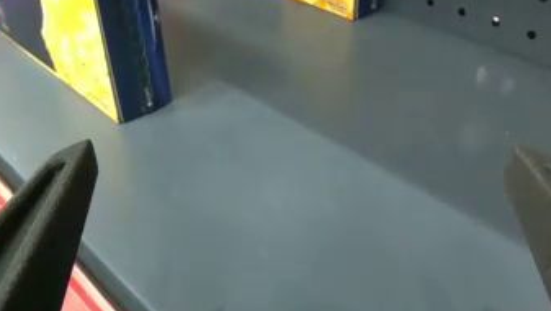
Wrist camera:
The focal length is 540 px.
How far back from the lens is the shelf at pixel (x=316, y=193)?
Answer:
25.8 centimeters
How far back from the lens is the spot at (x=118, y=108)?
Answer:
30.2 centimeters
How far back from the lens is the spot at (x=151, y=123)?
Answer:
30.7 centimeters
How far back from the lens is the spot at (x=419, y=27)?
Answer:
40.7 centimeters
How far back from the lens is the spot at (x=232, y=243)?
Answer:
23.3 centimeters
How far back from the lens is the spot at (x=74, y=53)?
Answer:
31.2 centimeters
